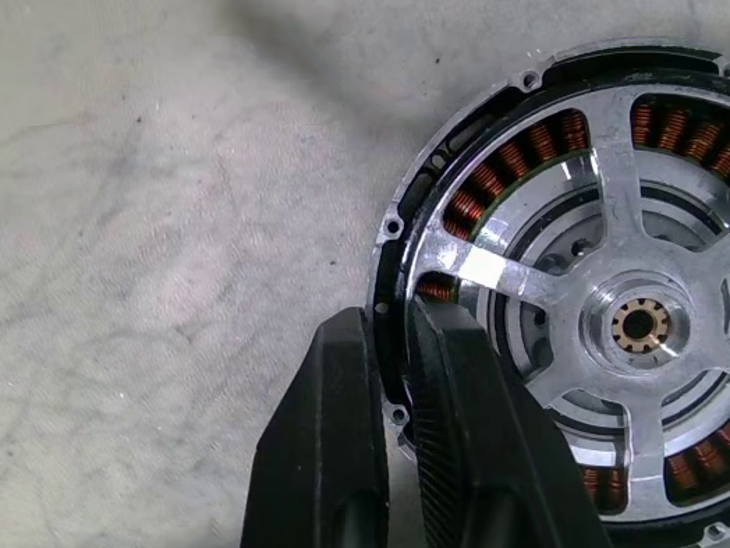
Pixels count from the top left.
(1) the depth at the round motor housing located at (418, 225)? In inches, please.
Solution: The round motor housing located at (418, 225) sits about 4.2 in away.
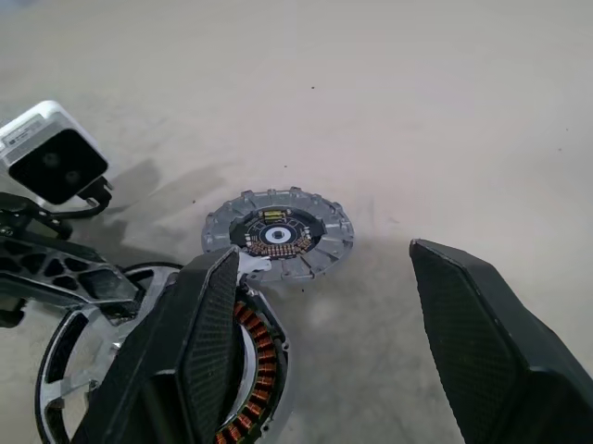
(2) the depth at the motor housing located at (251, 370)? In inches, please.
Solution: The motor housing located at (251, 370) sits about 6.6 in away.
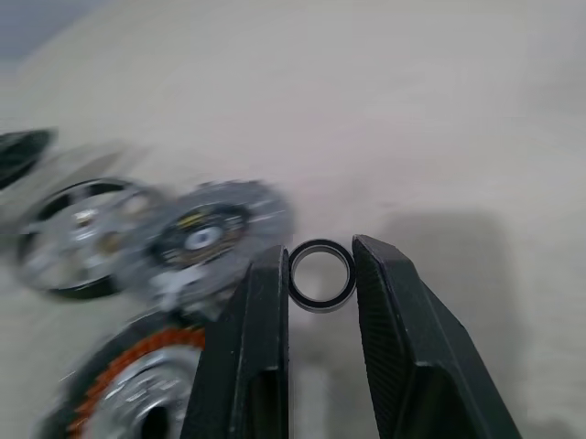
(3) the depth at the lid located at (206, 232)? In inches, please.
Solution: The lid located at (206, 232) sits about 7.6 in away.
